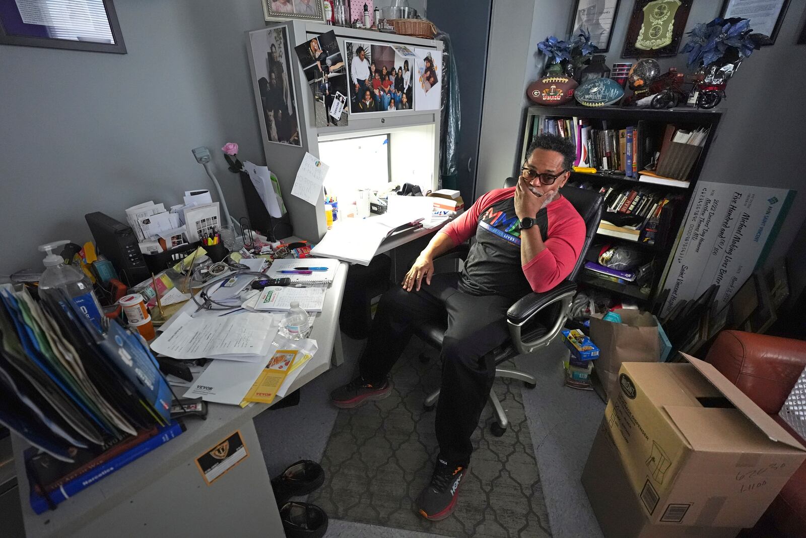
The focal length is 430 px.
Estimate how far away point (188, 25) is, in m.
1.52
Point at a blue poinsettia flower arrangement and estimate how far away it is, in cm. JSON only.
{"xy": [722, 41], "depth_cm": 160.3}
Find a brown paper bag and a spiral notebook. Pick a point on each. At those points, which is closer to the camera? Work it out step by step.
Brown paper bag: at (624, 344), depth: about 170.2 cm
Spiral notebook: at (305, 263), depth: about 151.7 cm
Depths: 151.7 < 170.2
Closer to the camera: spiral notebook
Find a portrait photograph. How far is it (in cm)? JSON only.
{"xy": [275, 86], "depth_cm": 157.3}
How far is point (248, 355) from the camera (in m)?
1.07
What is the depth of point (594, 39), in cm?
204.5
